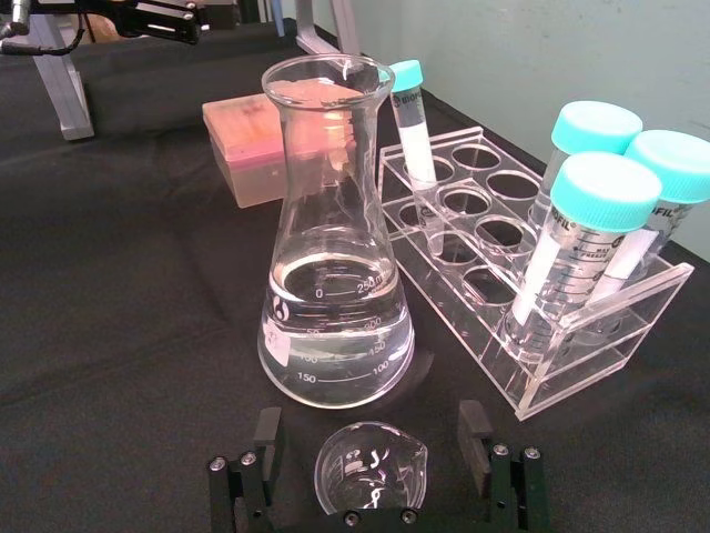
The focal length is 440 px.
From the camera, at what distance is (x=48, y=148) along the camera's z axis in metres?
0.412

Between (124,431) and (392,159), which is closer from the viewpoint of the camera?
(124,431)

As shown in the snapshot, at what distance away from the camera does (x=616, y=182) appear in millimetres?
151

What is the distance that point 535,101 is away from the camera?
718mm

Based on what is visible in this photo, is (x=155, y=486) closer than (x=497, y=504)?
No

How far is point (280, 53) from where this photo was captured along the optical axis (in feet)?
2.002

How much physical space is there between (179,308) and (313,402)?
11.2 centimetres

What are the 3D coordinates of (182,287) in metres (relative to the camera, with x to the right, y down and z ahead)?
(-0.111, 0.013, 0.284)

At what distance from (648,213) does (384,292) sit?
0.343 feet

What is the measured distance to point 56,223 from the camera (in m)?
0.331

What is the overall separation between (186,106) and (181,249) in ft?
0.808

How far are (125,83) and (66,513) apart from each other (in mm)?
494

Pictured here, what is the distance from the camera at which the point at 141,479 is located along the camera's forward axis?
0.647 feet

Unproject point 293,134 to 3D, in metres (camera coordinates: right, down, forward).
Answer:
(-0.020, -0.044, 0.145)

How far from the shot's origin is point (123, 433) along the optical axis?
21.3 cm

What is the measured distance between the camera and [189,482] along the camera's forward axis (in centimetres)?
19.6

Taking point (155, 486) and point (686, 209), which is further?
point (155, 486)

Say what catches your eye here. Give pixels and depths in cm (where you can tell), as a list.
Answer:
- tube rack (521,279): 20.1 cm
- small glass beaker (372,479)
- large conical flask (334,279): 18.4 cm
